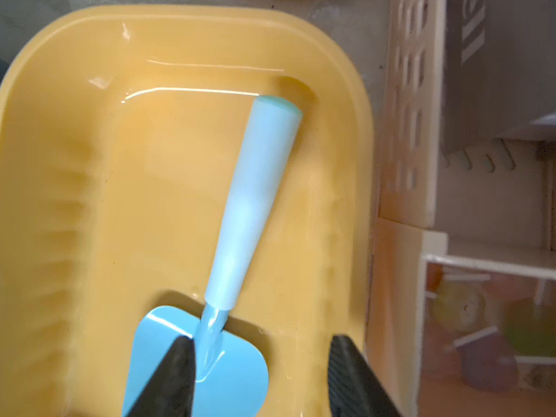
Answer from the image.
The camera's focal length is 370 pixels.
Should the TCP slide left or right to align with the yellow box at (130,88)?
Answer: left
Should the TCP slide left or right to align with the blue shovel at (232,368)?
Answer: left
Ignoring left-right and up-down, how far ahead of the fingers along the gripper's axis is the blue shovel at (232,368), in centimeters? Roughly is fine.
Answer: 6 centimeters
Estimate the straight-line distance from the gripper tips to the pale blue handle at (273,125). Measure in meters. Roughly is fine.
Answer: 0.11 meters
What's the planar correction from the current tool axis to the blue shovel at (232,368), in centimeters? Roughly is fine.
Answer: 2 centimeters left, 9 centimeters down
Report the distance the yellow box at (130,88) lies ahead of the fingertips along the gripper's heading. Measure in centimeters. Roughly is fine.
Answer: 15 centimeters
